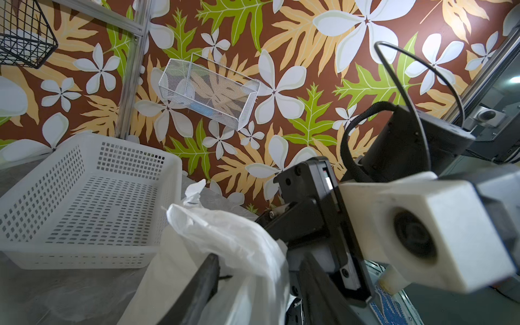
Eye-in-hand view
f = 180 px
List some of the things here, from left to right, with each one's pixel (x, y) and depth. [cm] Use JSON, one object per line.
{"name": "white plastic basket", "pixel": [97, 201], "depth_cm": 46.0}
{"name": "white wire mesh basket", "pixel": [226, 96], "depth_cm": 65.5}

